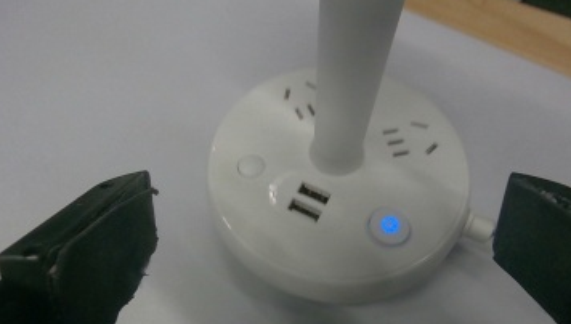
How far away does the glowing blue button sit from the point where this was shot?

Approx. 13.6 cm.

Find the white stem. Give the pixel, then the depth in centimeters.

[355, 61], 10.3 cm

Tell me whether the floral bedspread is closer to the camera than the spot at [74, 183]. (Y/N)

I'd need a view that shows the floral bedspread, and this one doesn't.

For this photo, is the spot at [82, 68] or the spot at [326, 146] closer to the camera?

The spot at [326, 146].

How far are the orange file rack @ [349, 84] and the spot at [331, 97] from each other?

I can't answer that: there isn't an orange file rack in the photo.

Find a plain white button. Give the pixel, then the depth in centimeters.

[251, 167], 15.2 cm

